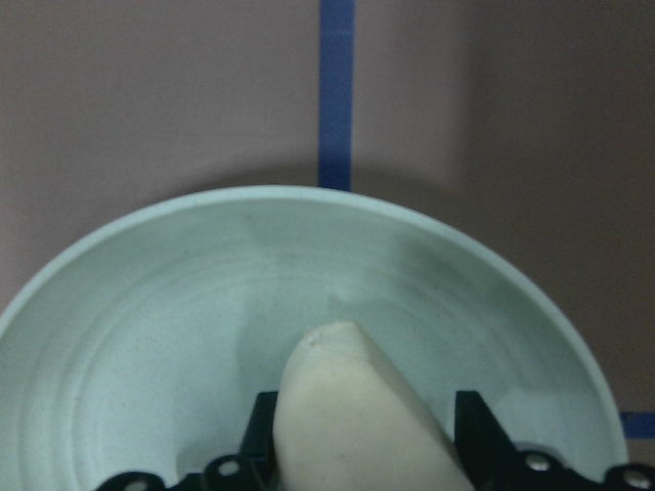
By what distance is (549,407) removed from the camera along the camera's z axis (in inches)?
5.57

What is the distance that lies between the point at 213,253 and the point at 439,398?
0.09 meters

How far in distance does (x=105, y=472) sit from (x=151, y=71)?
5.36 inches

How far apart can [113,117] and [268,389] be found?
9.9 cm

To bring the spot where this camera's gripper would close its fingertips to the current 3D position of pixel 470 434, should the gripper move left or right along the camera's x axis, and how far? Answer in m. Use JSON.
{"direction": "right", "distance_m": 0.028}

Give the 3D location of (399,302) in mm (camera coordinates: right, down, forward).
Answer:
(21, 18, 147)

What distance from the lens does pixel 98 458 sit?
164 millimetres

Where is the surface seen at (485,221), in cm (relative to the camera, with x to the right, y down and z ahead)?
(4.7, -0.7, 14.5)

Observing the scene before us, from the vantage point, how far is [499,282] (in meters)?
0.12

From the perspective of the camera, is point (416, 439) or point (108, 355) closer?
point (416, 439)

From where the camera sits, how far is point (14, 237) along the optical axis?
0.15 m

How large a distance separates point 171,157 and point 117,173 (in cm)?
1.8

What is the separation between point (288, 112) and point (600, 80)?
0.296 ft

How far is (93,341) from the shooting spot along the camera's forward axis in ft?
0.49

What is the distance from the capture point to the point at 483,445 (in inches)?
4.97

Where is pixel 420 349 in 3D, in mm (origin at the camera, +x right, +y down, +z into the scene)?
(28, 33, 151)

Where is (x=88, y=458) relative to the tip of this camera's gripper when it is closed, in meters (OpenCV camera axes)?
(-0.096, 0.016, 0.003)

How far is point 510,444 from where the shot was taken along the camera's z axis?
0.392ft

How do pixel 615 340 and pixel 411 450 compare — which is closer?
pixel 411 450

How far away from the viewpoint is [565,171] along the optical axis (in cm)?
14.1

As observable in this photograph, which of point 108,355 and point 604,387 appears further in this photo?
point 108,355

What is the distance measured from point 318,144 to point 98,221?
74 mm

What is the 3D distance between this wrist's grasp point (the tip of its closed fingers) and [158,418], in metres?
0.07

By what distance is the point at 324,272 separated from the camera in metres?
0.15
